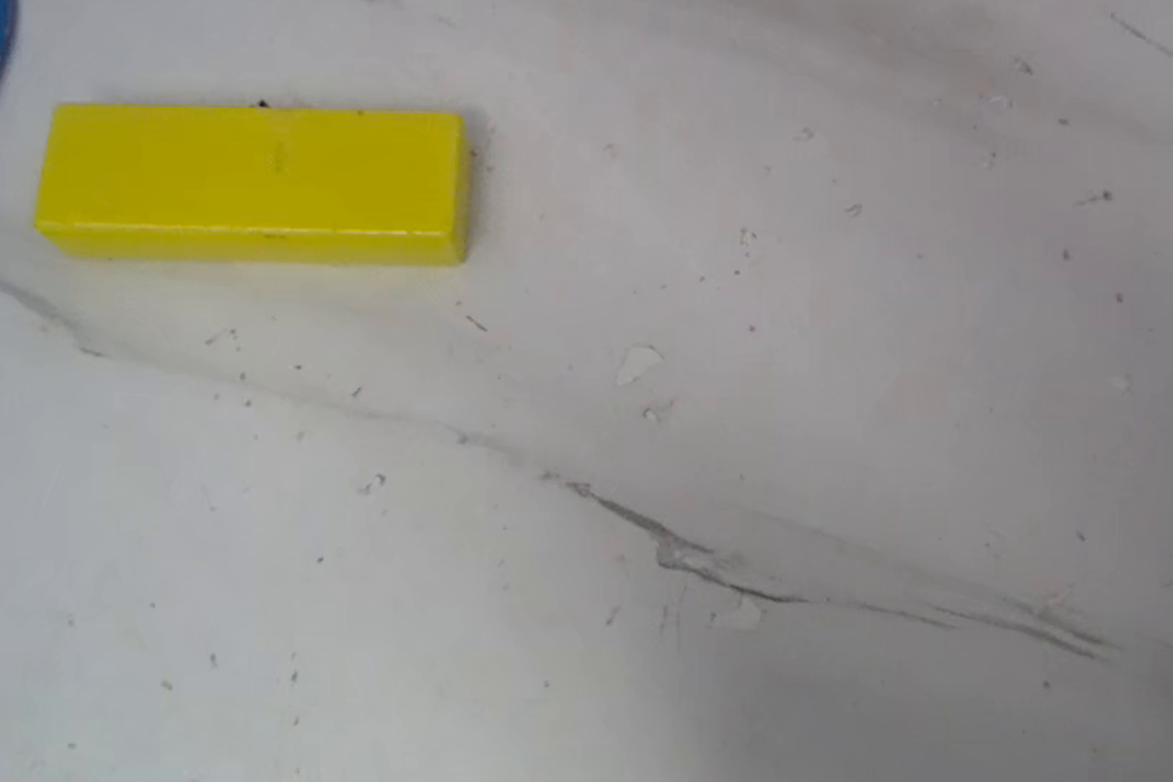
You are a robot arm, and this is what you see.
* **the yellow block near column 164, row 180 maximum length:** 3.7 in
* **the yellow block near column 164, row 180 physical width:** 1.3 in
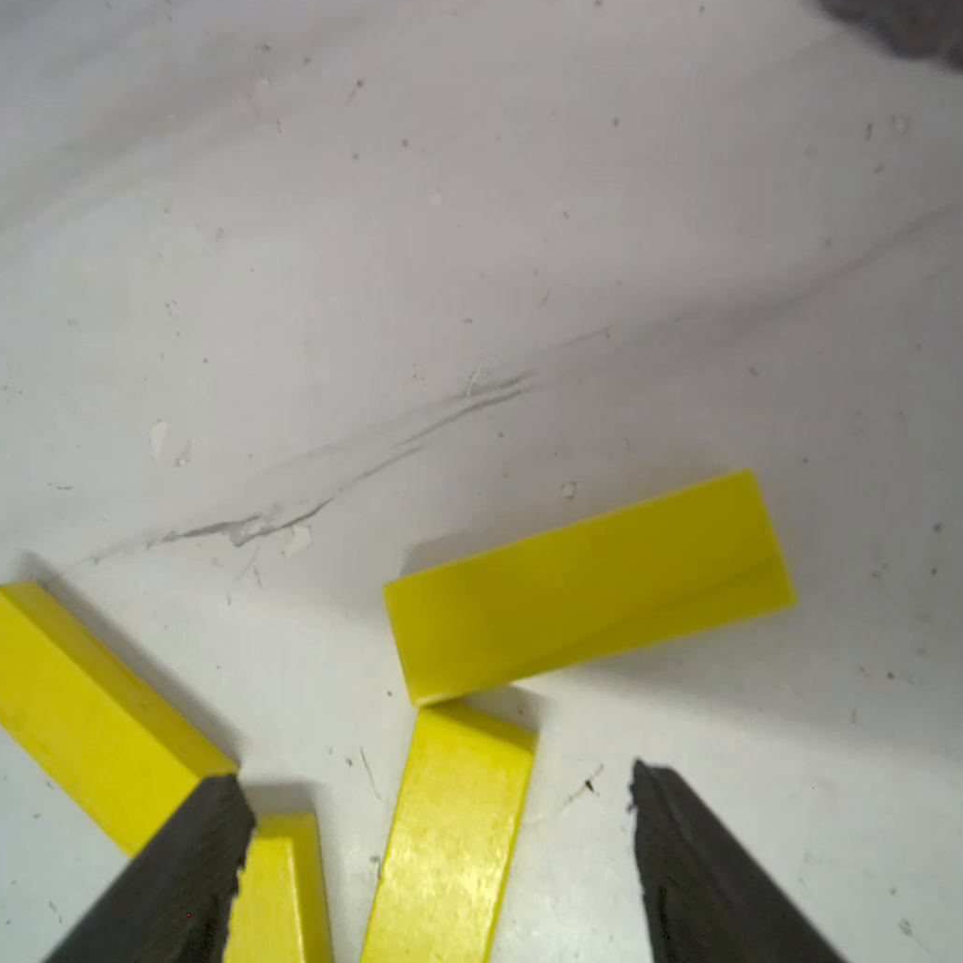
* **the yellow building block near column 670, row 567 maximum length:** 3.6 in
